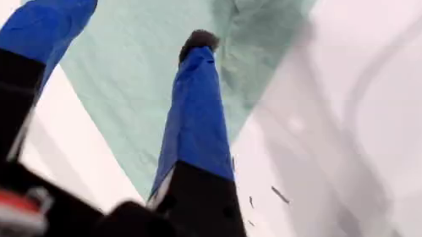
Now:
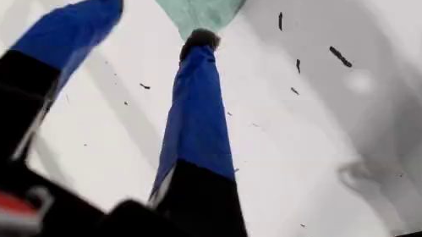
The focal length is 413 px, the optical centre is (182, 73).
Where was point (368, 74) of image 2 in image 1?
[300, 208]
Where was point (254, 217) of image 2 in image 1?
out of view
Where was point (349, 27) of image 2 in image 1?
[283, 173]
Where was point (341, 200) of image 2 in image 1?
out of view
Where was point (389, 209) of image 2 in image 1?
out of view
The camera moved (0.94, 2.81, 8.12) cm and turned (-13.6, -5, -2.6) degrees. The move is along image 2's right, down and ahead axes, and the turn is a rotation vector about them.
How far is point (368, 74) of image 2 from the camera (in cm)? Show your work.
Same point in image 1: (300, 208)
Lens distortion: small
With the camera's turn undone = (300, 208) rotated by (13.6, 5, 2.6) degrees = (329, 114)
Shift in y = 114 − 74 = 40 px
Pixels from centre = 114 − 73 = 41 px
Depth = (focal length × move down − pixels from centre × move ahead) ÷ shift = (413 × 2.81 − 41 × 8.12) ÷ 40 = (1160.53 − 332.92) ÷ 40 = 827.61 ÷ 40 = 20.7 cm
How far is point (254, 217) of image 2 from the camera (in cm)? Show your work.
Same point in image 1: out of view, so can't triangulate
Estimated depth ≈ 29.7 cm
